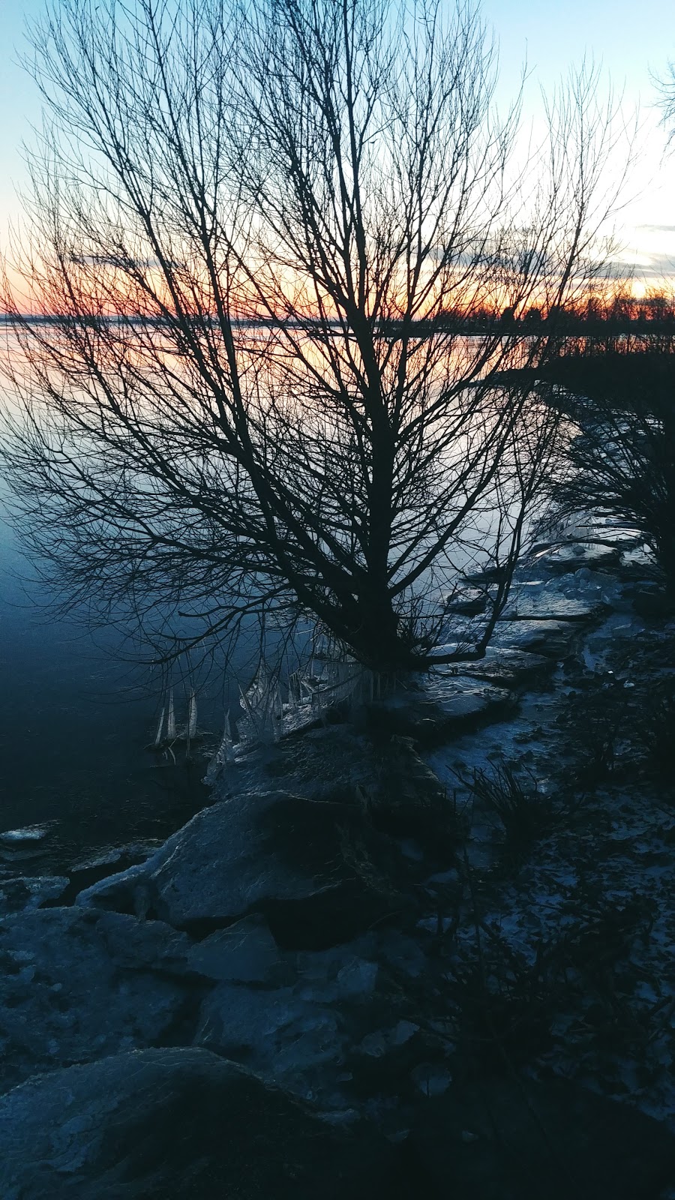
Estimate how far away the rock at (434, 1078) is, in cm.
217.8
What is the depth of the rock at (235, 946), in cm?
284.2
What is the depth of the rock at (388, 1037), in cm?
234.6
